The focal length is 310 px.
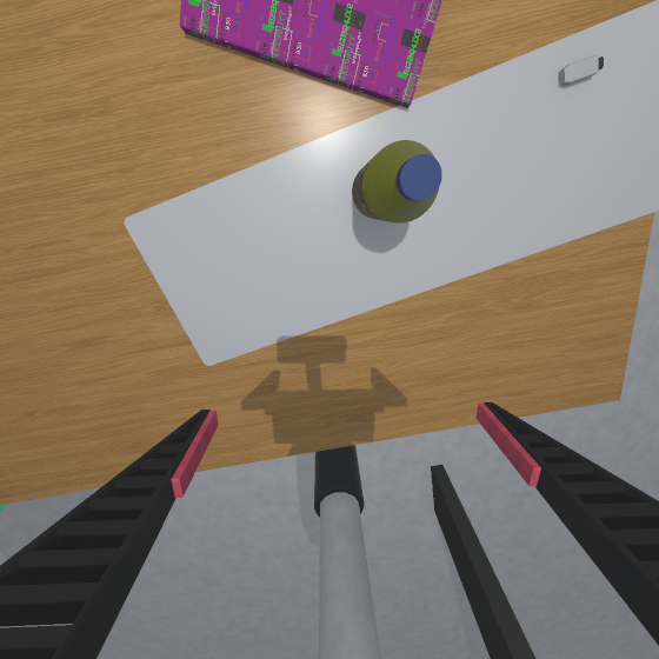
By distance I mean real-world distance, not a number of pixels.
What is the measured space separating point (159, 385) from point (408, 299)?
39.6 cm

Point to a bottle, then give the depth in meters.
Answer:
(410,182), 0.223 meters

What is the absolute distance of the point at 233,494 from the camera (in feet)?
5.016

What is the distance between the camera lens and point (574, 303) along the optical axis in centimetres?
44.6

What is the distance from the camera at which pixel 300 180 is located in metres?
0.378

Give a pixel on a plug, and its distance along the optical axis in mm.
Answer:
[580,70], 335 mm

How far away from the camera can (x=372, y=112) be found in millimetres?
355

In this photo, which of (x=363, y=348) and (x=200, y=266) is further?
(x=363, y=348)

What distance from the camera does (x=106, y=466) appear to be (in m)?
0.530

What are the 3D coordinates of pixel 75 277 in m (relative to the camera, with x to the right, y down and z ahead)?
(-0.338, -0.070, 0.413)

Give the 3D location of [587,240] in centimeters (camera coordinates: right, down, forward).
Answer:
(34.5, -11.9, 41.5)

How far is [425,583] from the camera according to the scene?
5.980ft

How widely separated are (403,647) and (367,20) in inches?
119.26

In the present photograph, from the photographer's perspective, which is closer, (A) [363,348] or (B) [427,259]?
(B) [427,259]

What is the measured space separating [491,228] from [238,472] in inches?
58.79

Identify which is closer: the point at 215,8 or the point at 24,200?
the point at 215,8

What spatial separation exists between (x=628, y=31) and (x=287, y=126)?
1.252 feet

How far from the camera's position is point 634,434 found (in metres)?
1.464

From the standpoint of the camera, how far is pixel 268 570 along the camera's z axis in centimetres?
174.1
